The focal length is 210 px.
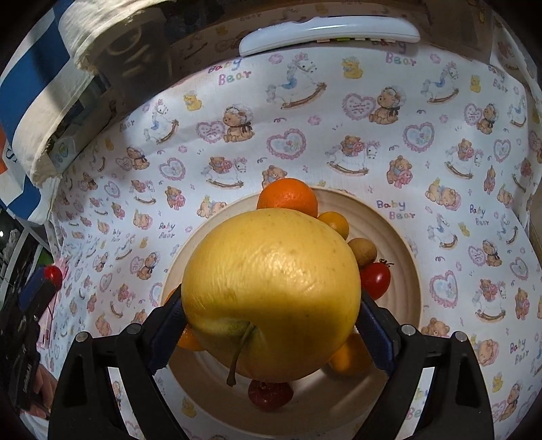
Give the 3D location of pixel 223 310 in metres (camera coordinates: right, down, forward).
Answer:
(-0.018, 0.031, 0.073)

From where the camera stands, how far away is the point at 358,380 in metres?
0.094

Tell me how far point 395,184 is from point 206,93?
0.657ft

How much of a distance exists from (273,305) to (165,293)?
0.128 meters

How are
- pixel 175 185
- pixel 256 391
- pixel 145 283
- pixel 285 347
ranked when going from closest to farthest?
pixel 285 347 → pixel 256 391 → pixel 145 283 → pixel 175 185

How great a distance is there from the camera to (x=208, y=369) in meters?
0.124

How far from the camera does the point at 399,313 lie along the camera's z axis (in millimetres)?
109

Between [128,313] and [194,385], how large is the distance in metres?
0.135

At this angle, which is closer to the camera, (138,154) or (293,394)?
(293,394)

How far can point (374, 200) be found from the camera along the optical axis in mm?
187

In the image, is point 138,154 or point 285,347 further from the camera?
point 138,154

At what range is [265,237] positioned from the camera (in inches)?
3.05

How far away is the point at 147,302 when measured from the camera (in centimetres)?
18.5

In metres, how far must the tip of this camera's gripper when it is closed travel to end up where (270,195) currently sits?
0.065

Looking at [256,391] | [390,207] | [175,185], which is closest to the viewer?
[256,391]

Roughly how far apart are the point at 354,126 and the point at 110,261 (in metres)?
0.361

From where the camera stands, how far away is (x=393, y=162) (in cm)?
17.5

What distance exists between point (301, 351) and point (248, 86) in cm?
17.4

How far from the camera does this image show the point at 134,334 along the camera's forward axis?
0.062 metres

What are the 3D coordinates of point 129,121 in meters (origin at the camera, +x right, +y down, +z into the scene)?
(-0.152, -0.115, 0.162)

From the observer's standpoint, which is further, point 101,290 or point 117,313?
point 101,290

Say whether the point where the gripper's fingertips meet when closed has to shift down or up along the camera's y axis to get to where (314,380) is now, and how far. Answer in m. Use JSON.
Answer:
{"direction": "down", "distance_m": 0.063}

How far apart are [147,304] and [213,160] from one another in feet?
0.555

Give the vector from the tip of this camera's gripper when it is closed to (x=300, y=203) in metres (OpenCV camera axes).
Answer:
(0.021, -0.055, 0.021)

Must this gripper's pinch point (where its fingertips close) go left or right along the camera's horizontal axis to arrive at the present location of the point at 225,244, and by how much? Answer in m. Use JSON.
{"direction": "left", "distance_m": 0.019}

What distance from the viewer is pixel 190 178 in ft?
0.736

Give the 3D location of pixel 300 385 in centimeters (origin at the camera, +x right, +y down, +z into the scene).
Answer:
(1.9, 10.3, 10.7)
